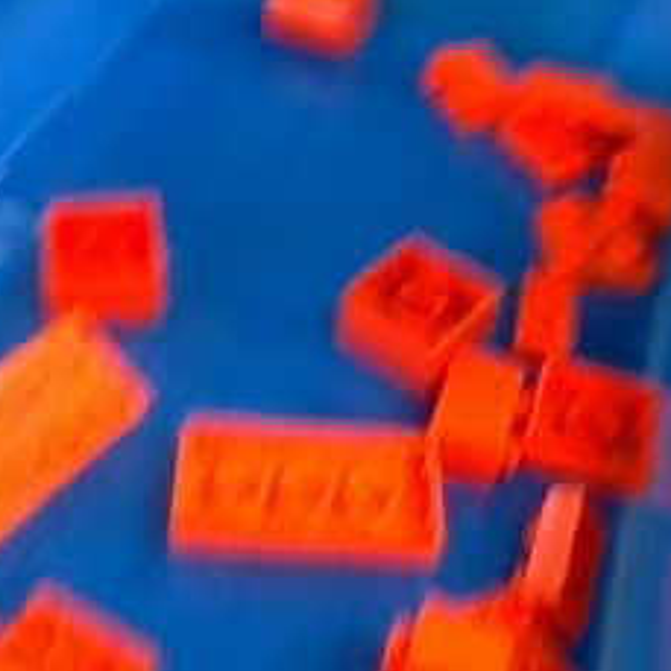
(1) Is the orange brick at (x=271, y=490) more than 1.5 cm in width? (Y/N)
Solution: Y.
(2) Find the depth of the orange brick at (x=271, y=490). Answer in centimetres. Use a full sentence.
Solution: Seen from the camera, the orange brick at (x=271, y=490) lies at a depth of 25.7 cm.
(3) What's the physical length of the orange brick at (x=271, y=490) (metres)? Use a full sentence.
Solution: At its longest, the orange brick at (x=271, y=490) measures roughly 0.059 m.
